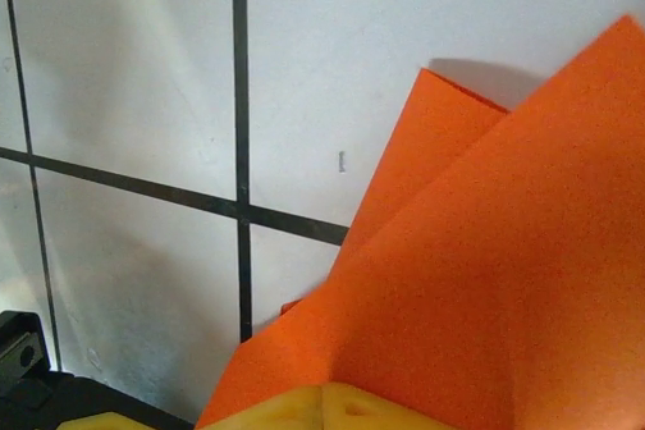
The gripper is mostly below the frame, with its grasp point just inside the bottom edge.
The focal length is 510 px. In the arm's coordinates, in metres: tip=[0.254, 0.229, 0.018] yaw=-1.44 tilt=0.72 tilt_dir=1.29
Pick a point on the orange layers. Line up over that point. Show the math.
Orange layers: at (516, 284)
Where the gripper would land: (348, 392)
Error right in the picture ≈ 0.034 m
Error up in the picture ≈ 0.031 m
Picture right, in the arm's axes = (cos(yaw), sin(yaw)) = (cos(-1.44), sin(-1.44)) = (0.130, -0.991)
Picture up, in the arm's axes = (-sin(yaw), cos(yaw)) = (0.991, 0.130)
Move = error right × picture right + error up × picture up = 0.034 × (0.130, -0.991) + 0.031 × (0.991, 0.130) = (0.035, -0.030) m
New position = tip + move = (0.254, 0.229) + (0.035, -0.030) = (0.289, 0.199) m
Length of the move = √(0.035² + (-0.030)²) = 0.046 m
Lined up before the move (within 0.02 m)? 0.046 ≥ 0.02, so no
